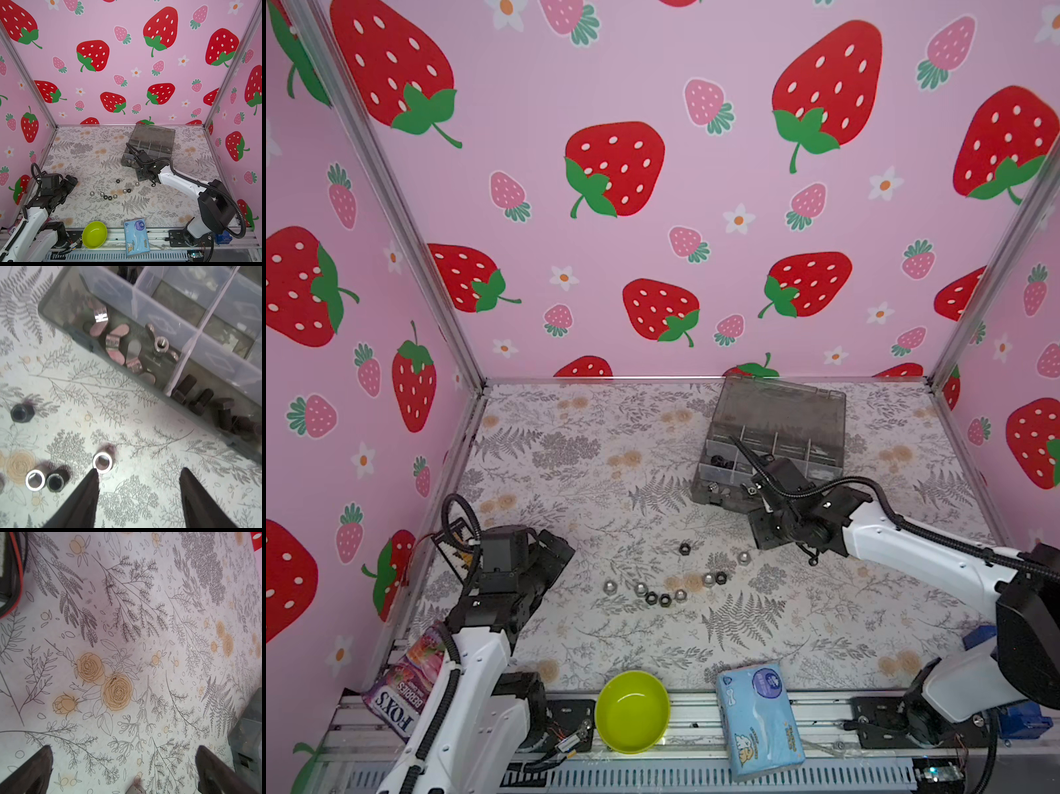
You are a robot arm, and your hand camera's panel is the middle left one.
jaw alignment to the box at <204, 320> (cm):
right by 6.3 and up by 8.3
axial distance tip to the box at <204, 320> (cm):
9.0
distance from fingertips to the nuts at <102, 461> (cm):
10.5
